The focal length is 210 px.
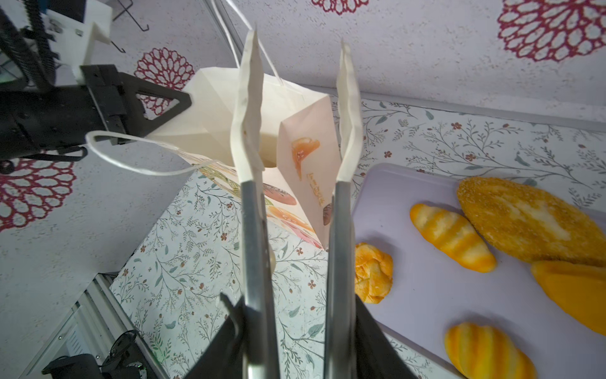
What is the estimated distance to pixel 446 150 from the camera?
428 millimetres

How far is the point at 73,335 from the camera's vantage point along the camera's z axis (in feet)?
1.67

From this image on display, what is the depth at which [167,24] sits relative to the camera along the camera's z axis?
543 mm

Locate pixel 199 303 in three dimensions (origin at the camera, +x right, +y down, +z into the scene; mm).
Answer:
(-214, 233, 447)

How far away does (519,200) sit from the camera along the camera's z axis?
294mm

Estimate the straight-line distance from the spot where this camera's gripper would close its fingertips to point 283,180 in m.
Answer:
0.13

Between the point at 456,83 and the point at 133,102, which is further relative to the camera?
the point at 456,83

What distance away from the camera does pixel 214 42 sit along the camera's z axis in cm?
65.8

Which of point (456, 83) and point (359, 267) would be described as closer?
point (359, 267)

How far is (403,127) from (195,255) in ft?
1.85

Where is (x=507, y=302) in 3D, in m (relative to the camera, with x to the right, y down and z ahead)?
(0.291, 0.155, 0.298)

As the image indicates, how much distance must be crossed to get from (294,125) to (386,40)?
1.267ft

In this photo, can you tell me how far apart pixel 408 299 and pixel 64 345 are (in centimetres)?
77.6

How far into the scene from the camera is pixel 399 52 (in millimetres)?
472

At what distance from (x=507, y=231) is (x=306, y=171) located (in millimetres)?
289

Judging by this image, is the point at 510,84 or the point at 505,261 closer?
the point at 505,261

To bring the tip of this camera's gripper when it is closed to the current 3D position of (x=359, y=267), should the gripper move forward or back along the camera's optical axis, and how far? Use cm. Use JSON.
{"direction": "forward", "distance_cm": 24.7}

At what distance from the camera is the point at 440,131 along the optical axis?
0.45 metres

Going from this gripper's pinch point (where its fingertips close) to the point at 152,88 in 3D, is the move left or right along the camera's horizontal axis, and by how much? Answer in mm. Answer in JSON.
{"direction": "left", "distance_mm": 187}

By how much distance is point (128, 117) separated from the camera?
0.794 feet

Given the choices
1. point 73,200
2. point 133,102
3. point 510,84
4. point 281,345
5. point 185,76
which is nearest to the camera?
point 133,102

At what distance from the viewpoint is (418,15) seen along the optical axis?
401 mm

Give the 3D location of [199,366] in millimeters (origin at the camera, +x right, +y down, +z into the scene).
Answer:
(-28, 47, 58)

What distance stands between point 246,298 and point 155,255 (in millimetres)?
604

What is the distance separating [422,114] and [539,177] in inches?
8.96

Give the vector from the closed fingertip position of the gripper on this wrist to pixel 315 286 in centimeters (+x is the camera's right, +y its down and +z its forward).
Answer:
(2.7, 12.4, 29.6)

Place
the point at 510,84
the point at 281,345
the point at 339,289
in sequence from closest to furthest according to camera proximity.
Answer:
the point at 339,289
the point at 281,345
the point at 510,84
